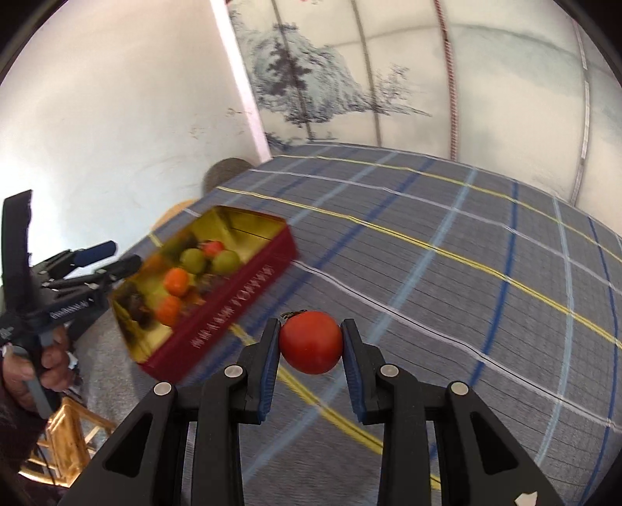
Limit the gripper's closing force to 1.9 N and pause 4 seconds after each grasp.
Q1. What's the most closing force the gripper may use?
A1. 1.9 N

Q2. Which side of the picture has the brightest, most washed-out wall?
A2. The left side

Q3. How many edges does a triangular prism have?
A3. Nine

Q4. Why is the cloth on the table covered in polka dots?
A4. It isn't; it has a checked pattern of lines.

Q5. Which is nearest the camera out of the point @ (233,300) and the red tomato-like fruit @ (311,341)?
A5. the red tomato-like fruit

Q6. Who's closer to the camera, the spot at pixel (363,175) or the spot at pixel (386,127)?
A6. the spot at pixel (363,175)

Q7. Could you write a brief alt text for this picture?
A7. A black gripper holds a small round fruit above a checked cloth, near a box of assorted fruit.

